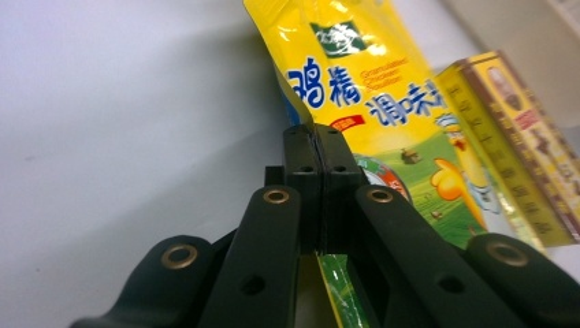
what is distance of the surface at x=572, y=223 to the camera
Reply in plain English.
The camera sees the surface at x=572, y=223 at a depth of 16.0 cm.
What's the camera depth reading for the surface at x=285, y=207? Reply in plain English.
The range from the camera to the surface at x=285, y=207 is 7.3 cm.
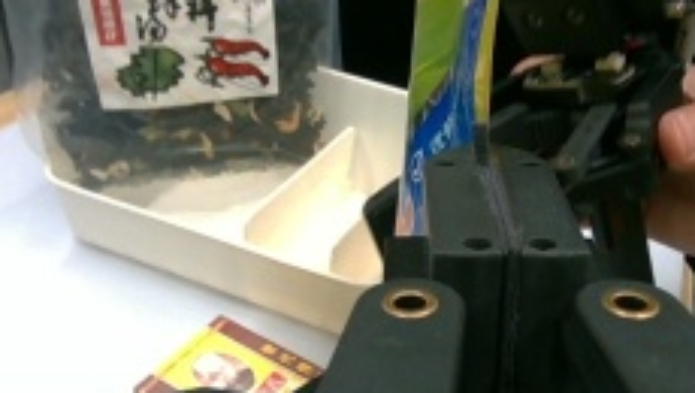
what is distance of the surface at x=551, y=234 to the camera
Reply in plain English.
The camera sees the surface at x=551, y=234 at a depth of 8.6 cm.
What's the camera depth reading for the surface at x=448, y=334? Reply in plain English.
The range from the camera to the surface at x=448, y=334 is 7.1 cm.
